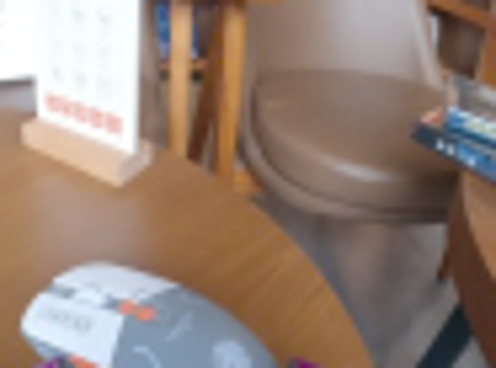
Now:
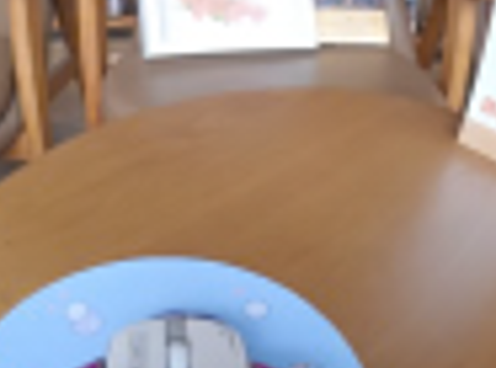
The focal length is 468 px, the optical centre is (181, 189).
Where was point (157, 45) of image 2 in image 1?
out of view
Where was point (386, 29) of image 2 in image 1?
hidden
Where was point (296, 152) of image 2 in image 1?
out of view
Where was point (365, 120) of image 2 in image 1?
out of view
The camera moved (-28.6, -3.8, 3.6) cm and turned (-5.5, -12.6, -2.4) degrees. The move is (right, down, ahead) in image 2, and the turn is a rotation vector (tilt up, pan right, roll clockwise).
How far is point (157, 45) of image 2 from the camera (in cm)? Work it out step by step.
In image 1: out of view, so can't triangulate
Depth ≈ 67.4 cm
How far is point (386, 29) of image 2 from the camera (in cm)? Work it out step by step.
In image 1: hidden, so can't triangulate
Depth ≈ 74.7 cm
